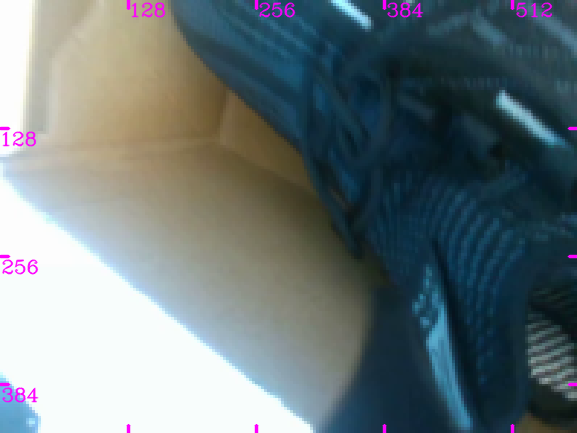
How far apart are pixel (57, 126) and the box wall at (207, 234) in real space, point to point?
7.0 centimetres

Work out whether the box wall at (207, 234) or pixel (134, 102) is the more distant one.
pixel (134, 102)

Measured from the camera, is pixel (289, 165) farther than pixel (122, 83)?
yes

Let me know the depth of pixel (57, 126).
20.4 centimetres

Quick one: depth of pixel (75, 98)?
20.6 centimetres

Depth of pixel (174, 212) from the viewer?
20.3 centimetres

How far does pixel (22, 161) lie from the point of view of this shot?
19.8 centimetres

